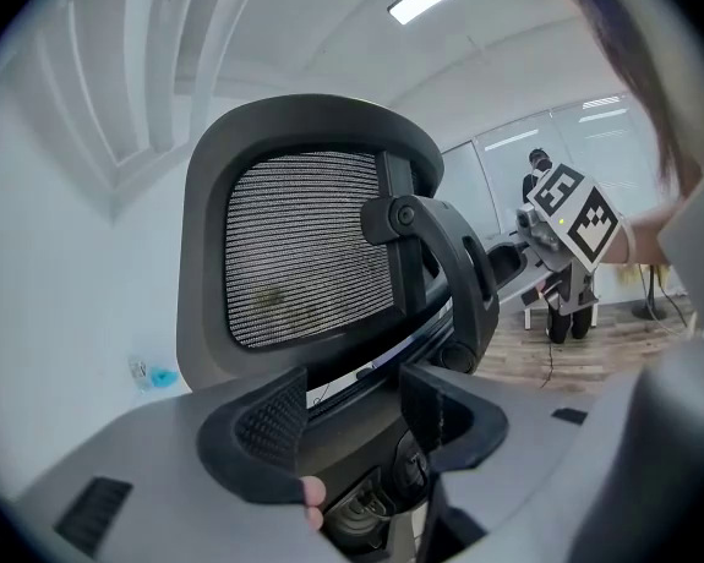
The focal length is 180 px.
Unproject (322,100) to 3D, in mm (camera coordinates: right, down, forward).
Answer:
(-18, -113, 86)

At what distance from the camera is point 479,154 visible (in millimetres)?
1778

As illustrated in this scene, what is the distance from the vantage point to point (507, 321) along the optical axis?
1.791 m

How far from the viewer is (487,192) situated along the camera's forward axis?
73.70 inches

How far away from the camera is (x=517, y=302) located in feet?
6.280

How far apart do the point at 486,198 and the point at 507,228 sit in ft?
1.494

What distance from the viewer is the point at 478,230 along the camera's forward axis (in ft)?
6.932

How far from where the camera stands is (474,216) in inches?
82.06

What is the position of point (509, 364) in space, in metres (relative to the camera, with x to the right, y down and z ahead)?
(1.345, 0.722, 1.235)

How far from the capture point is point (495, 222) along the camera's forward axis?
6.322 ft

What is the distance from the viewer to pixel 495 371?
1241mm

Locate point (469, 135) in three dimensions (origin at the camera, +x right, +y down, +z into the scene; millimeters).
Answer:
(1495, -1825, 1705)

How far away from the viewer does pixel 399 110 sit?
2.068m
